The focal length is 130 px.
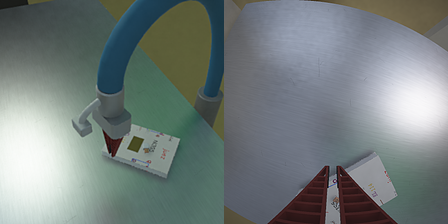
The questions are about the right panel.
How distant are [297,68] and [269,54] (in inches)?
3.29

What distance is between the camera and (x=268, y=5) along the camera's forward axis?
24.1 cm

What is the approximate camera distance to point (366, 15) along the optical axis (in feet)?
0.829

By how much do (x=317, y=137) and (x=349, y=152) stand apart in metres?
0.075

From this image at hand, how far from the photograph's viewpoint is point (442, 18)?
3.149 ft

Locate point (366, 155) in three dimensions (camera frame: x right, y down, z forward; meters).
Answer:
(0.066, 0.094, 0.262)

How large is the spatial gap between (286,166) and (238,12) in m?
0.542

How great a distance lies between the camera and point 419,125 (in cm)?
26.5

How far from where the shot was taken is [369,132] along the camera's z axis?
0.261m

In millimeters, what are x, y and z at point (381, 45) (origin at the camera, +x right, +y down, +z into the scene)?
(105, -152, 256)

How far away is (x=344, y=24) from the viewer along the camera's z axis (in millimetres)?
252

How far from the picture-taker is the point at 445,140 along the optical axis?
27.1cm

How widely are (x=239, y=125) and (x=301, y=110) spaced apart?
167mm

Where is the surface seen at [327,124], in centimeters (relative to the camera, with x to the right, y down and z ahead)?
(-1.6, 2.6, 25.7)

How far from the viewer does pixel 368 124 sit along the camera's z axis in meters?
0.260

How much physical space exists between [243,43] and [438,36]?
1.298m

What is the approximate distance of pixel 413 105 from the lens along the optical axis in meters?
0.263

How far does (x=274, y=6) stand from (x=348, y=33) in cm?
22.5
